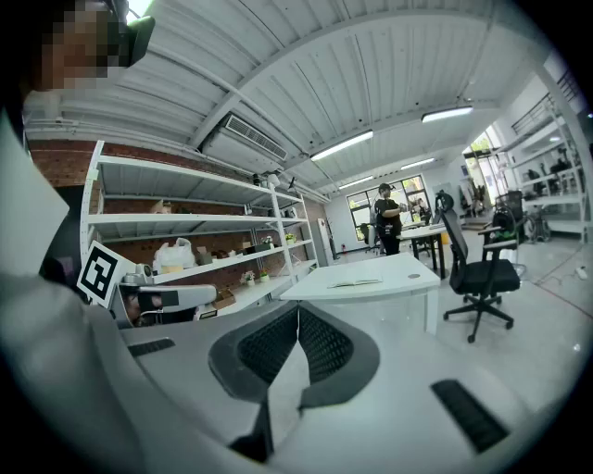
depth from camera for the notebook at x=354, y=283
I need it in m. Answer in JSON. -> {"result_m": 0.68}
Can you see whether pixel x=229, y=249 or pixel x=245, y=170 is farther from the camera? Answer in JSON. -> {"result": "pixel x=245, y=170"}
Give me the depth of pixel x=294, y=131. I need it in m. Answer in JSON. -> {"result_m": 2.15}
Does the person at x=388, y=218 fall at a range of less than 5m from the camera? Answer in JSON. -> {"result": true}
What's the depth to pixel x=289, y=141 (m)? Answer in JSON. -> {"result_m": 2.37}
What's the camera depth reading for pixel x=372, y=118 (m)? Answer in JSON. -> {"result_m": 1.98}
Guess how far pixel x=309, y=265 is from the lens. I need it in m. Answer in JSON. -> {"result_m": 2.47}
